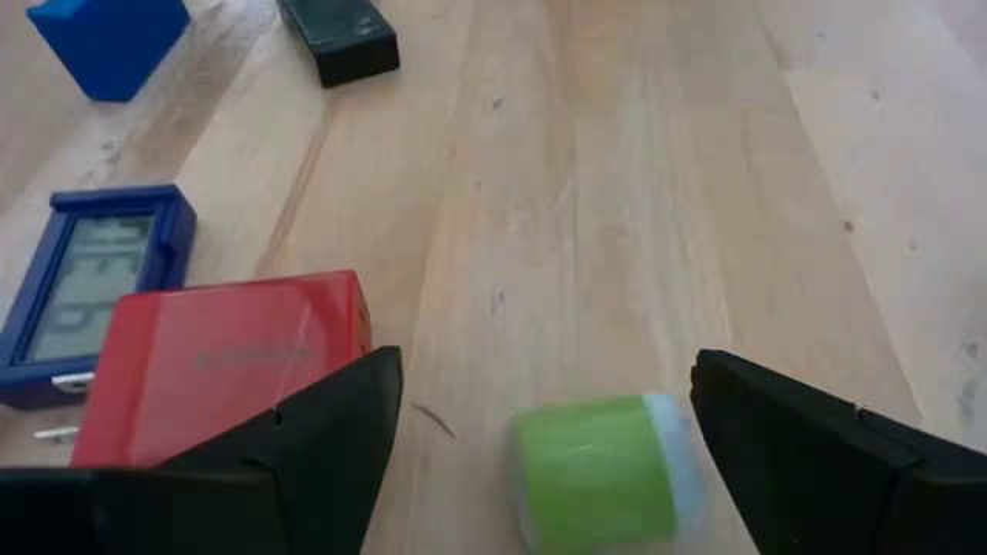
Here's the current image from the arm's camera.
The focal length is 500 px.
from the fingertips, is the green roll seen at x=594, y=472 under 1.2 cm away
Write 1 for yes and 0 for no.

0

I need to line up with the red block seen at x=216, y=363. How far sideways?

0.072 m left

